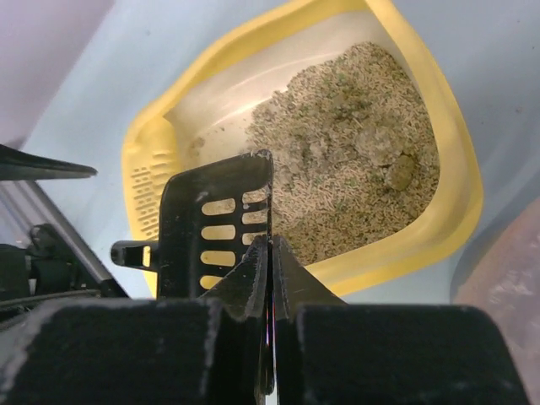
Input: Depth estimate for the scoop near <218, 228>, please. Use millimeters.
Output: About 192 millimeters.
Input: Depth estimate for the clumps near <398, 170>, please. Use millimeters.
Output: About 330 millimeters.
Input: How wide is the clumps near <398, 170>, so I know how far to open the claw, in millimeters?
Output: That'd be about 36 millimeters.
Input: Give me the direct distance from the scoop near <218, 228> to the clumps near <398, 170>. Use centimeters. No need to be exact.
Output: Roughly 21 centimeters.
